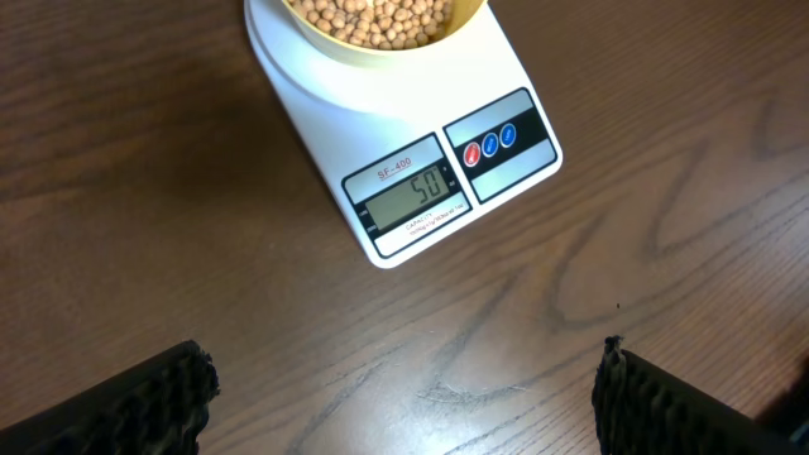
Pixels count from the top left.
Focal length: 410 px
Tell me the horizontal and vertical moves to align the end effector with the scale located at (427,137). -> right by 0.012 metres; up by 0.010 metres
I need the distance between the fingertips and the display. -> approximately 0.170 metres
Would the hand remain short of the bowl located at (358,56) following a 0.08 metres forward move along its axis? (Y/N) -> Y
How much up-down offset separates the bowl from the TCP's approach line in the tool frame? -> up by 0.059 metres
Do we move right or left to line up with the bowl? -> left
